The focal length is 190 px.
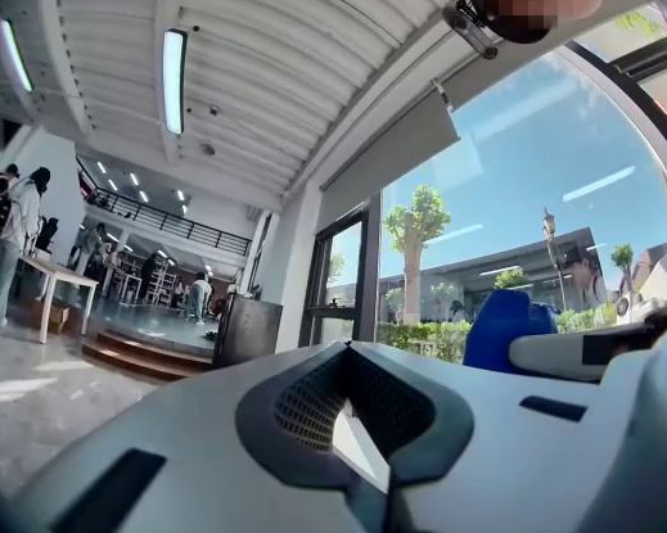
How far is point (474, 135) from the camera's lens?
3.142ft

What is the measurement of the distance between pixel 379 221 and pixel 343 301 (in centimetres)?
74.4

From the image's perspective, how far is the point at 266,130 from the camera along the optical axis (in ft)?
6.512

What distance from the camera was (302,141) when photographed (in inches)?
83.93

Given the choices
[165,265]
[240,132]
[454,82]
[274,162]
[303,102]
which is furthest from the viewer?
[165,265]

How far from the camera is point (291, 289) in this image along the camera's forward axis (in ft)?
6.715

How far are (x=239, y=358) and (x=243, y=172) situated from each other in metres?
2.807

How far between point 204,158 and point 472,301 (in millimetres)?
3730

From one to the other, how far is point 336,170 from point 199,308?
507.2 cm

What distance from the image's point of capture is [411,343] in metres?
1.090

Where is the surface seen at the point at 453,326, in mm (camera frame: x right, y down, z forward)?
(642, 341, 933)

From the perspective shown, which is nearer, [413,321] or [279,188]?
[413,321]

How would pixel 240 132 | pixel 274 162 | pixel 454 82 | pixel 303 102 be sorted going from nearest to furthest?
pixel 454 82 → pixel 303 102 → pixel 240 132 → pixel 274 162

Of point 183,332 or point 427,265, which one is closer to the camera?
point 427,265

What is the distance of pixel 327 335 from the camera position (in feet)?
6.176

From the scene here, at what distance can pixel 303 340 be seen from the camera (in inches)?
79.01

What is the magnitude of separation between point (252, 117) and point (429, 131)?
1972 millimetres

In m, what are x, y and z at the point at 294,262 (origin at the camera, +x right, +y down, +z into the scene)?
(-0.425, -0.040, 2.123)

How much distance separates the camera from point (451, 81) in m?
0.868

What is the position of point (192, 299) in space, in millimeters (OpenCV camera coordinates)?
(-3827, 961, 4686)

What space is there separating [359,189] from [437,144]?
82.2 centimetres

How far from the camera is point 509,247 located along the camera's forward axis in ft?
2.522

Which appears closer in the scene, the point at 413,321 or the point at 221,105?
the point at 413,321
